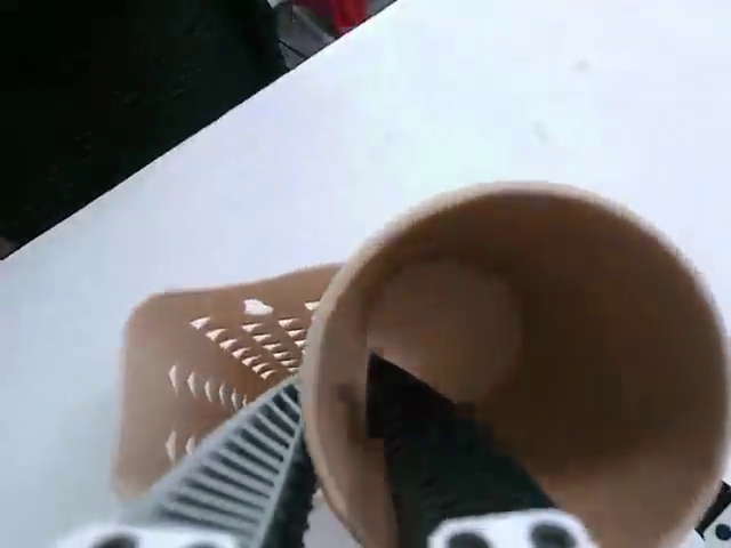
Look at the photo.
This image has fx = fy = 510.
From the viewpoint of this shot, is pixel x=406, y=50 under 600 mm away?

Yep.

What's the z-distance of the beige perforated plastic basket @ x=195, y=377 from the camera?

About 221 mm.

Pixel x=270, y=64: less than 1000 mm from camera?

Yep.

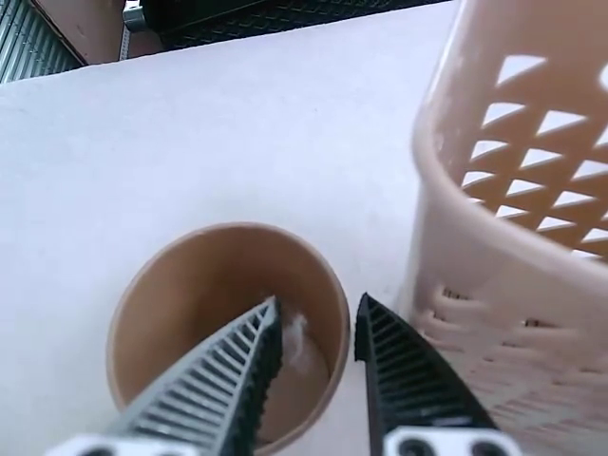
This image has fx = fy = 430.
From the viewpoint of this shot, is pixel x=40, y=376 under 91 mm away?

Nope.

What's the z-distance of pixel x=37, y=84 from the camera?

About 327 mm.

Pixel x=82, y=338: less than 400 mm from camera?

Yep.

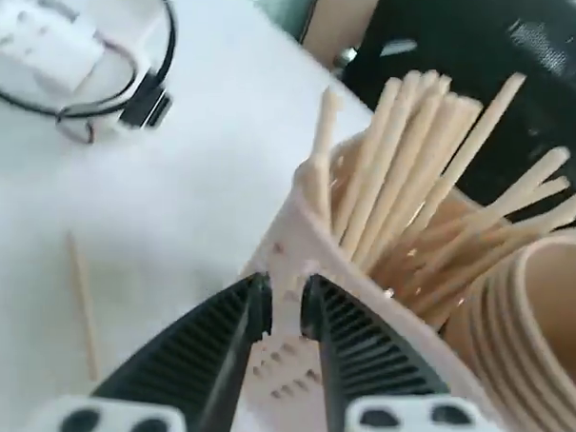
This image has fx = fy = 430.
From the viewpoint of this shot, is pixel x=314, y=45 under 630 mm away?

Nope.

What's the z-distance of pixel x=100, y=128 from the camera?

About 335 mm.

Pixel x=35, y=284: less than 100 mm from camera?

Nope.

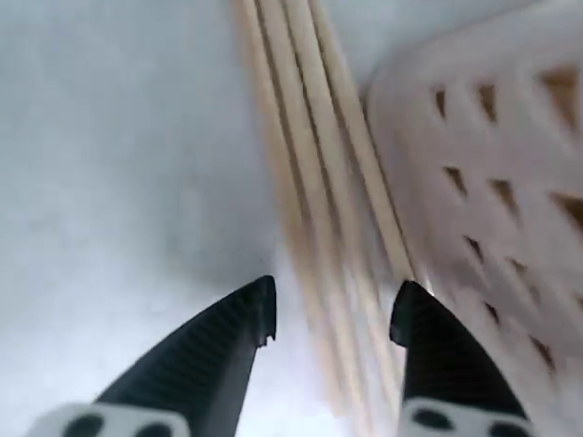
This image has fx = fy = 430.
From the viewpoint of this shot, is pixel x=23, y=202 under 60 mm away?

Nope.

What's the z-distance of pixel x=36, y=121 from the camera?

About 119 mm.

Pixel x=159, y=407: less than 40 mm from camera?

Nope.

